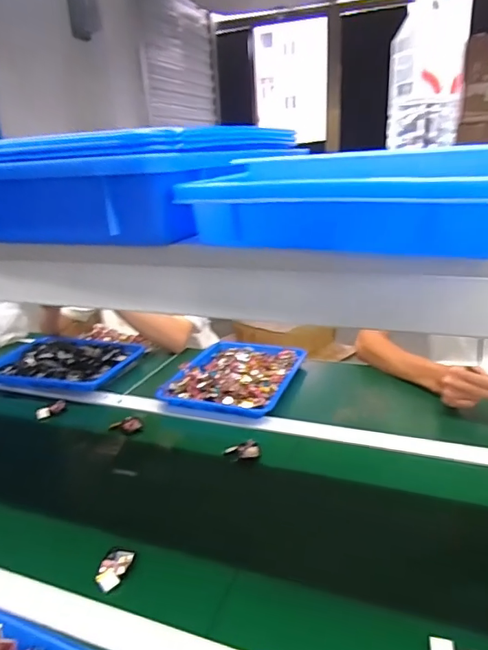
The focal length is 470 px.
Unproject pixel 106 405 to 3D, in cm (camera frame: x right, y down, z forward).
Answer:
(-28.8, 16.9, 98.3)

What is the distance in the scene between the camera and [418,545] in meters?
1.232

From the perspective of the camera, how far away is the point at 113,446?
1256 mm

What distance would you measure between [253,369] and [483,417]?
45.3cm

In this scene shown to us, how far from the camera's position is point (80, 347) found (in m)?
1.118

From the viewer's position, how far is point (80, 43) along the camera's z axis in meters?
2.385

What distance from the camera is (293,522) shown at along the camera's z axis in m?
1.363

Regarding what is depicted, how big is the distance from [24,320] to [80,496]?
1.689ft

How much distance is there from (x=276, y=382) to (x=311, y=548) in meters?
0.653

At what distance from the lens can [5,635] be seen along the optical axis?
0.481 m

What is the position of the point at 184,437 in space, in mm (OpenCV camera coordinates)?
(-171, 321, 1343)

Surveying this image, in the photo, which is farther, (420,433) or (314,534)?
(314,534)

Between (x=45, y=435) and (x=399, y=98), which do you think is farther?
(x=45, y=435)

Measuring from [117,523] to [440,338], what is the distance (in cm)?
99.6

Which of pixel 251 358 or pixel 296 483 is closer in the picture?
pixel 251 358

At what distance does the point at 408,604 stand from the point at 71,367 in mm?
1028

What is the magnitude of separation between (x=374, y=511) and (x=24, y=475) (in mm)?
973

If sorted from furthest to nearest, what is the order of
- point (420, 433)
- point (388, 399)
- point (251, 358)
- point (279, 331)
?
point (279, 331) → point (251, 358) → point (388, 399) → point (420, 433)

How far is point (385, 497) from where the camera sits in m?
1.293

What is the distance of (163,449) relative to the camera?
133.2cm

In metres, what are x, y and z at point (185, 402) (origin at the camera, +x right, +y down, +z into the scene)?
(-0.114, 0.151, 0.915)

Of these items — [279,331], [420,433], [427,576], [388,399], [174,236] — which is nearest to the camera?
[174,236]

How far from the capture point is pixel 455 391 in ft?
2.704
